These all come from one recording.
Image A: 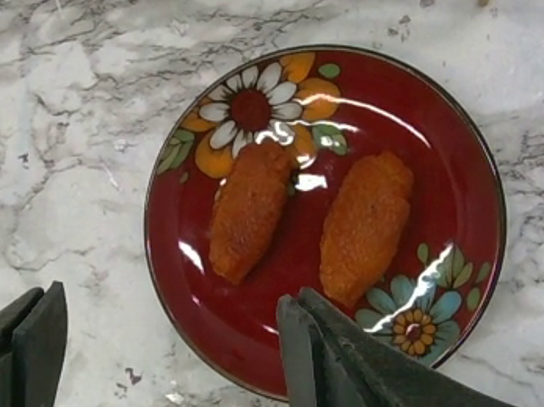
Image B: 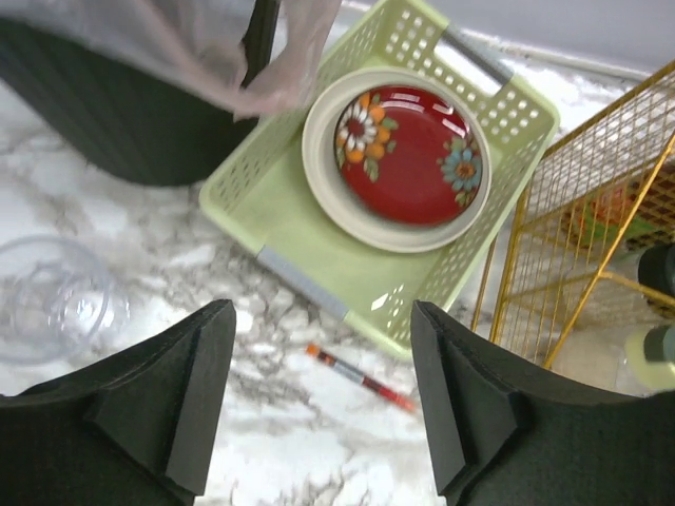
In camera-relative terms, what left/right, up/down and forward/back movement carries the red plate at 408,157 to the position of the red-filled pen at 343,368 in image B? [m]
0.069 meters to the left, 0.206 meters down, 0.054 meters back
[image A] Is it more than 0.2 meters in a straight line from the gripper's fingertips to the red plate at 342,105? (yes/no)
no
